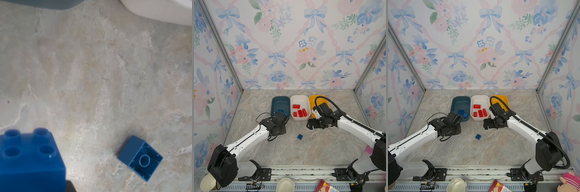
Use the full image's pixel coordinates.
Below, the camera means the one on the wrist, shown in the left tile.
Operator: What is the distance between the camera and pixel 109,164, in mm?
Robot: 239 mm.
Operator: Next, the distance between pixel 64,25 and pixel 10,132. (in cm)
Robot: 13 cm.
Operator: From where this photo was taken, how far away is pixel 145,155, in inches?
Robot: 9 in.
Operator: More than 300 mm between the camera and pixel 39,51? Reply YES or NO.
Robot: NO.
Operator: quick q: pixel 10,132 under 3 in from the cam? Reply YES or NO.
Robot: NO.
